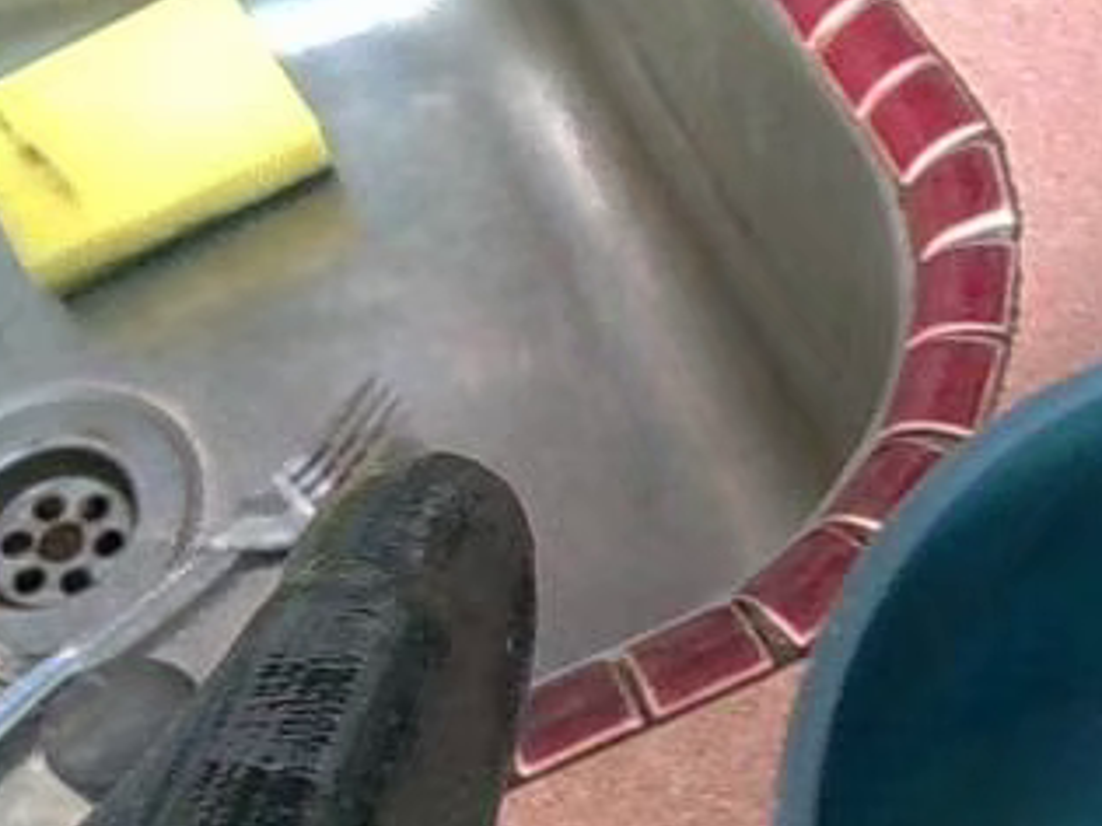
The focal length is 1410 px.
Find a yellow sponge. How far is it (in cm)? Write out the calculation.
Position in the image: (159, 120)
Opposite edges: (89, 35), (186, 229)
Span in the image = √((186 − 89)² + (229 − 35)²) = 217 px
Actual span ≈ 6.9 cm
Depth = focal length × actual span ÷ span in the image = 1410 × 6.9 ÷ 217 = 44.8 cm
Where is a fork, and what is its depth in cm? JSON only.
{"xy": [267, 519], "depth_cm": 39.2}
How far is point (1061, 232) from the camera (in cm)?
23.4
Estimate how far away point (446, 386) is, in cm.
40.9
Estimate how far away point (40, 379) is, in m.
0.415
